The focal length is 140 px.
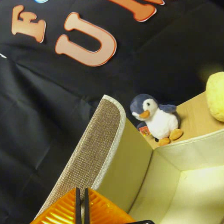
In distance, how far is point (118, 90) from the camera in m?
0.822

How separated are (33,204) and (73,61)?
3.185ft

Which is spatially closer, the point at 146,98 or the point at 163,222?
the point at 163,222

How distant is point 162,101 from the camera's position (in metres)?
0.757

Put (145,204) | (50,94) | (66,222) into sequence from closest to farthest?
(66,222)
(145,204)
(50,94)

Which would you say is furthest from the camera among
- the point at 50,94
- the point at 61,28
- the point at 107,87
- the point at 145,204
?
the point at 50,94

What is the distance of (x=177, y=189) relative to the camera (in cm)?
29.0

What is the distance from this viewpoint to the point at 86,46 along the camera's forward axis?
0.634 metres

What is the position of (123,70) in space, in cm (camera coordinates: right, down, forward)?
(6.3, -24.5, 69.3)

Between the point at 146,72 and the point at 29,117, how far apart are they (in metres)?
0.756

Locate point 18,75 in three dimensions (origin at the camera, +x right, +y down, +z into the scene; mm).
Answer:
(-697, -358, 896)

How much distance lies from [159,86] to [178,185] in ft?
1.755

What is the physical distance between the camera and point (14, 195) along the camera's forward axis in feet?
1.636

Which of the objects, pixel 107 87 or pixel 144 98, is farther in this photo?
pixel 107 87

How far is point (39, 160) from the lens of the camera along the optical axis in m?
0.690

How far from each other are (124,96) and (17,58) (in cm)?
87.0

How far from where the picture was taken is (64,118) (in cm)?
92.5

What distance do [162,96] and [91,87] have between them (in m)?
0.432

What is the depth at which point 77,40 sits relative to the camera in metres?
0.614

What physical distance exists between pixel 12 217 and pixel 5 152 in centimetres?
46.4

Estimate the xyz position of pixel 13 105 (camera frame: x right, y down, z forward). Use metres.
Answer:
(-0.649, -0.074, 0.788)

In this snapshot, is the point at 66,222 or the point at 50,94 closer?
the point at 66,222

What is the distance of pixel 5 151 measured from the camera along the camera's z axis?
609 mm
